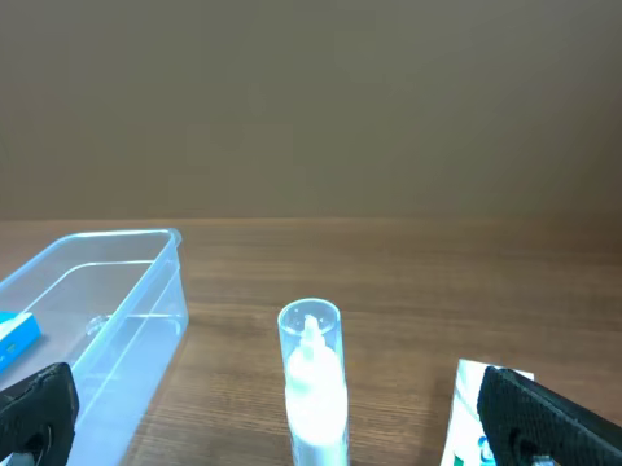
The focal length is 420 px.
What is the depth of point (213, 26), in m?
0.531
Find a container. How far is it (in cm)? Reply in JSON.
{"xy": [99, 289], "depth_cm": 43.0}
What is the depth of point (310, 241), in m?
0.563
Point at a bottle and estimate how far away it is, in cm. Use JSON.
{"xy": [309, 316], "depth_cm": 19.5}
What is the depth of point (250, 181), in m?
0.629
